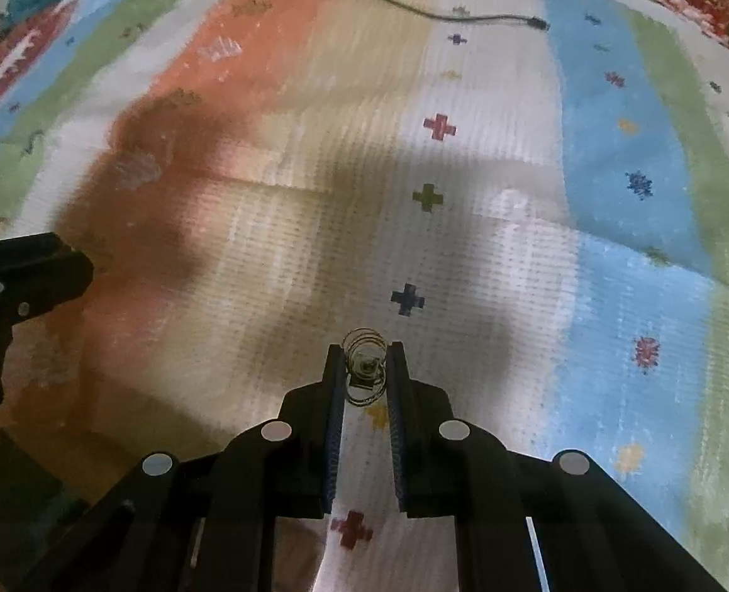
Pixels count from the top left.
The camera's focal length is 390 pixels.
depth reading for pixel (309, 95) - 9.1 in.
pixel (150, 1) z distance from camera - 11.7 in.
pixel (339, 385) distance from viewpoint - 4.0 in.
pixel (256, 52) vs pixel (133, 373) closest - Pixel (133, 373).
depth of pixel (483, 250) - 7.5 in.
pixel (483, 250) / pixel (339, 385) distance - 4.8 in.
